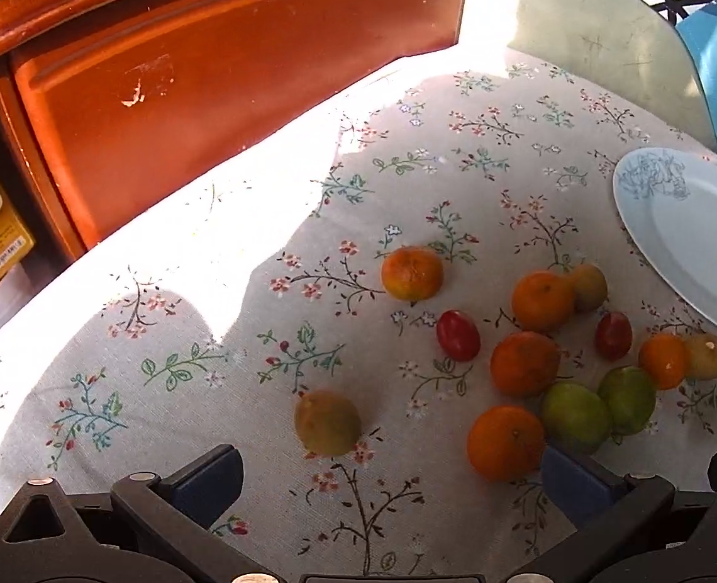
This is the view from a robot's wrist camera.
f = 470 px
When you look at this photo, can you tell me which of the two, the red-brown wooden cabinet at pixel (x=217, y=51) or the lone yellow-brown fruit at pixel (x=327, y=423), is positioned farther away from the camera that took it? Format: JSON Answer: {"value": "red-brown wooden cabinet"}
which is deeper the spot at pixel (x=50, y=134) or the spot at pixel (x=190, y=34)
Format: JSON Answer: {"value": "spot at pixel (x=190, y=34)"}
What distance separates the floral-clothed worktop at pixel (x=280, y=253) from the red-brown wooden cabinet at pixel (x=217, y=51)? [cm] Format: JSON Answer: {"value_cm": 14.7}
